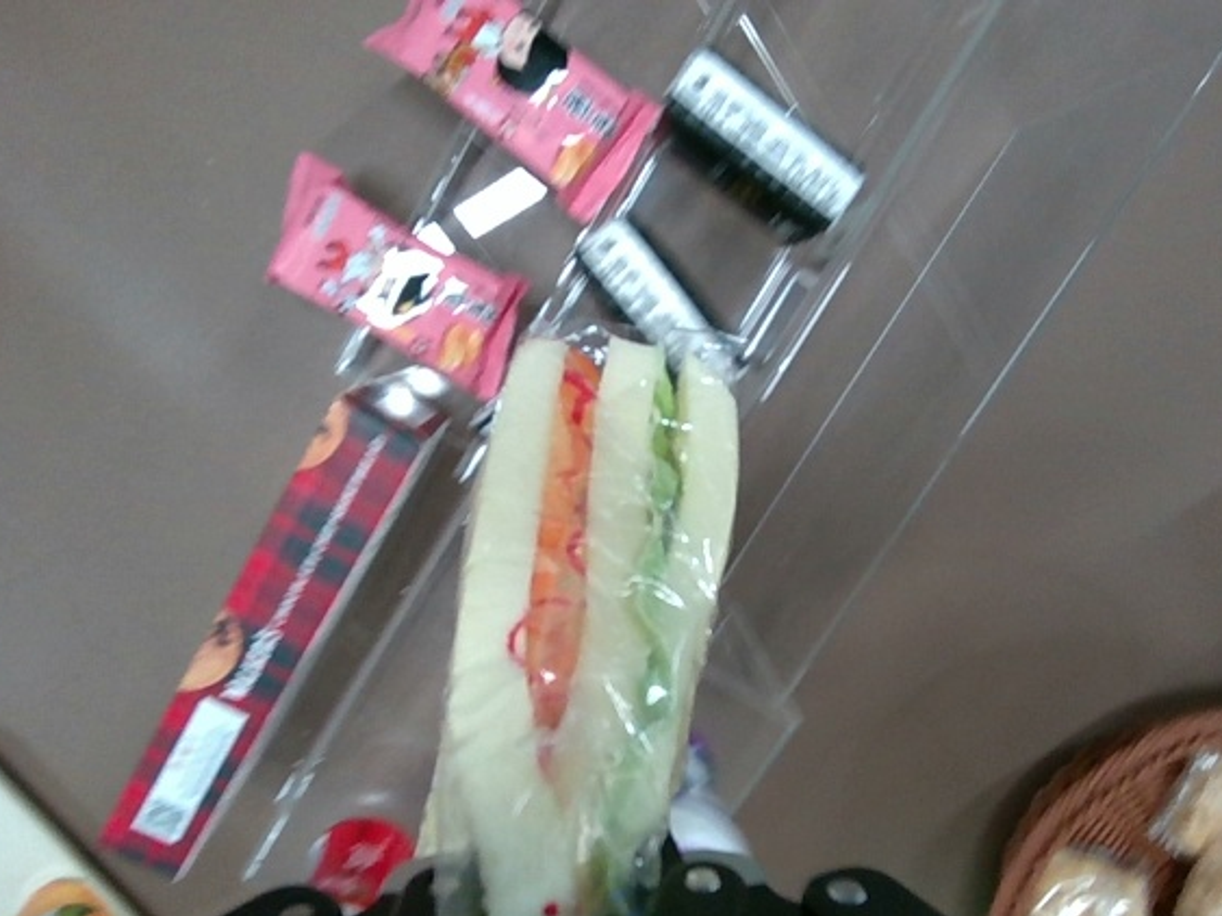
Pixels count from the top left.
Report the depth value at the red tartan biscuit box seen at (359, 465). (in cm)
It's roughly 34.1cm from the lens.
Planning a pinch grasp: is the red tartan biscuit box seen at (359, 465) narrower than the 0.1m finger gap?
yes
